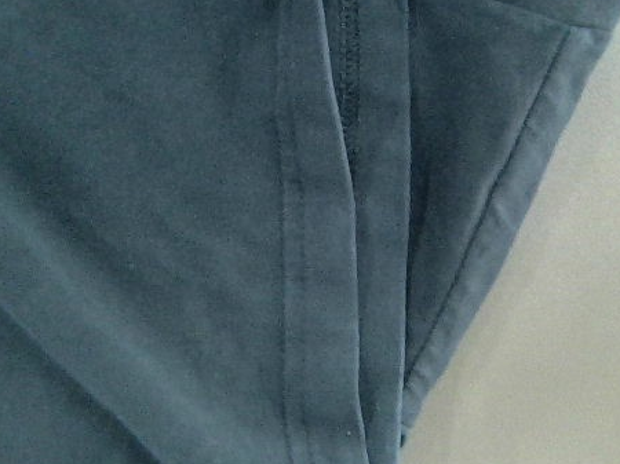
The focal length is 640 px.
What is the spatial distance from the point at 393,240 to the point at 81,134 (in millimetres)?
100

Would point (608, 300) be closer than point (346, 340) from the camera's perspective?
No

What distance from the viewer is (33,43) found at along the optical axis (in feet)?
0.652

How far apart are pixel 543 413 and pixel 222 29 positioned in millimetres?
161

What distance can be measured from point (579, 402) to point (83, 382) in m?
0.157

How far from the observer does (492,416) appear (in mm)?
207

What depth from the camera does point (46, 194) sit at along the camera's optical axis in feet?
0.642

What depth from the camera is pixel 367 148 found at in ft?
0.631

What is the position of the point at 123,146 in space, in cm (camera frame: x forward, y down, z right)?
(19.7, -2.6, -5.7)

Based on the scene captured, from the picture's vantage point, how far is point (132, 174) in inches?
7.74

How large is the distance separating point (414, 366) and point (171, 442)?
7.6 centimetres

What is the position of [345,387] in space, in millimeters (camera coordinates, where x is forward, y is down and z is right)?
(187, 46, 10)

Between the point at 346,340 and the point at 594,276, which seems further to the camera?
the point at 594,276

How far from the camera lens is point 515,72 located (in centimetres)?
19.1

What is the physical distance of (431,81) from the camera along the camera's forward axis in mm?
196

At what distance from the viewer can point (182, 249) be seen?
0.195 metres

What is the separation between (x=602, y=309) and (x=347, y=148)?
101 millimetres

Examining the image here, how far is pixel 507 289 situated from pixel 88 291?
132 millimetres

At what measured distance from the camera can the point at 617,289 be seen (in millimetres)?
209

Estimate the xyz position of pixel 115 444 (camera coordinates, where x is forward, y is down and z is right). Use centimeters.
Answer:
(19.4, 6.4, -5.9)
